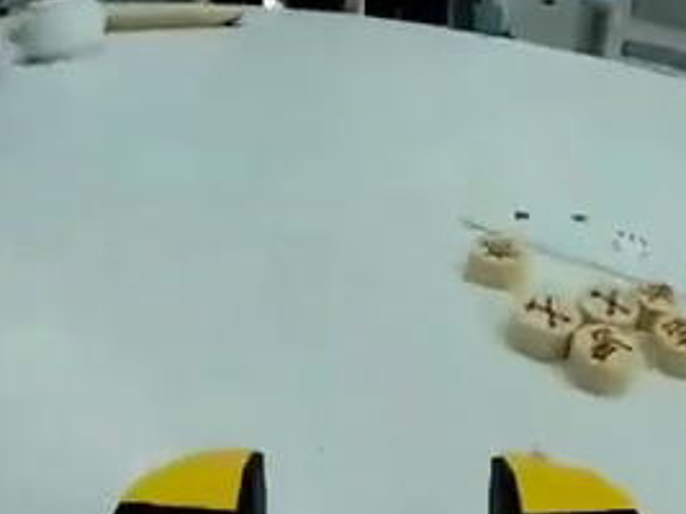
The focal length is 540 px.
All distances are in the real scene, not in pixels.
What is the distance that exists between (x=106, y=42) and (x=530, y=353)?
0.77 metres

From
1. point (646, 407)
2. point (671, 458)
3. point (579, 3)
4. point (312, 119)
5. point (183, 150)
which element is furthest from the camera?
point (579, 3)

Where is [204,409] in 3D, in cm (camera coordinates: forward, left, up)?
(17.0, 4.5, -5.0)

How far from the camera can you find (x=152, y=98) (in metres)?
0.47

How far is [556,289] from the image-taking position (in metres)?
0.23

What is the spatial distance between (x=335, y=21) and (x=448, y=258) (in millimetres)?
717

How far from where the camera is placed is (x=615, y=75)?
23.98 inches

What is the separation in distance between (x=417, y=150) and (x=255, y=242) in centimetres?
15.3

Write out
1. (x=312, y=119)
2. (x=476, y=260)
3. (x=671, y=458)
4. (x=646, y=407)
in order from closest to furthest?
(x=671, y=458), (x=646, y=407), (x=476, y=260), (x=312, y=119)

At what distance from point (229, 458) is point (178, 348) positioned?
0.324ft

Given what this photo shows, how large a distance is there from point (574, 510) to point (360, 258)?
0.18 metres

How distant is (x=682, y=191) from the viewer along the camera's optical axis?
1.039ft

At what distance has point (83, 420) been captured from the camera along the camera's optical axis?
16.1 centimetres

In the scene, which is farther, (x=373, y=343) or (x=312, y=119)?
(x=312, y=119)

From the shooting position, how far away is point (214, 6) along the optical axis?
1.00 m

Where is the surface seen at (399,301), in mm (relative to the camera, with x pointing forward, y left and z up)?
(221, -23, -18)

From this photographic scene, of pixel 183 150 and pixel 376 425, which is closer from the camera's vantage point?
pixel 376 425

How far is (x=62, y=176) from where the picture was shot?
32.2 cm

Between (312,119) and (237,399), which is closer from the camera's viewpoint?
(237,399)

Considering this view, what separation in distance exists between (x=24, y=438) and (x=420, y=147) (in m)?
0.30

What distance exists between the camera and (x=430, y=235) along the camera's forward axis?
0.27 metres

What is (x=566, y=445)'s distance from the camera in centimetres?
15.6

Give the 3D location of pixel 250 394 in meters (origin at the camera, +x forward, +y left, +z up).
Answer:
(0.177, 0.031, -0.046)
